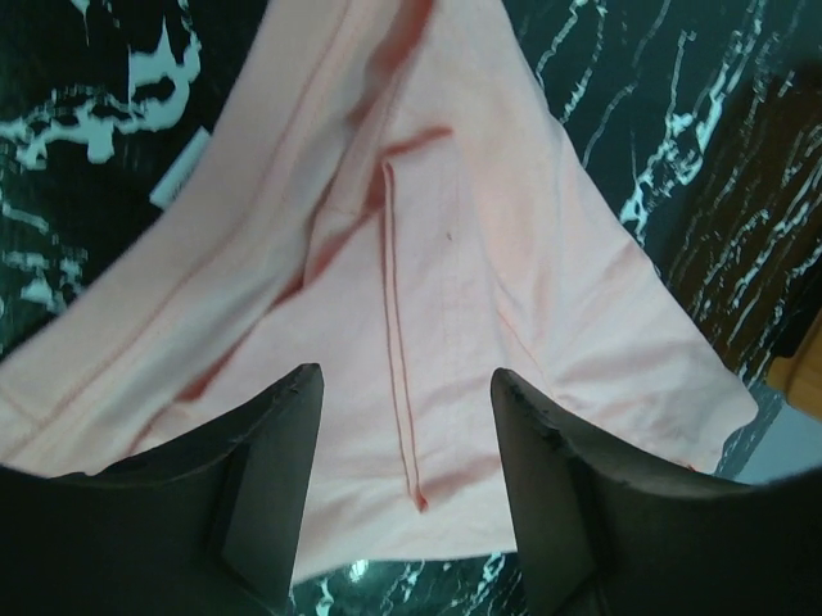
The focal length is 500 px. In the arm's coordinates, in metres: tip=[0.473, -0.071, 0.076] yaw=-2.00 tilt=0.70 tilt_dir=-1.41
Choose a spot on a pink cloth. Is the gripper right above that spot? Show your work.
Pink cloth: at (389, 218)
Spot straight below the gripper: (324, 306)
Offset right in the image ≈ 0.021 m
Offset up in the image ≈ 0.033 m
Image right, in the arm's axes = (cos(yaw), sin(yaw)) = (cos(-2.00), sin(-2.00)) = (-0.416, -0.909)
Image up, in the arm's axes = (-sin(yaw), cos(yaw)) = (0.909, -0.416)
Move = offset right * image right + offset up * image up = 0.021 * (-0.416, -0.909) + 0.033 * (0.909, -0.416) = (0.021, -0.033) m
Target = tip + move = (0.473, -0.071) + (0.021, -0.033) = (0.494, -0.104) m
Length of the move = sqrt(0.021^2 + (-0.033)^2) = 0.039 m
Lined up (within 0.02 m)? 0.039 >= 0.02, so no
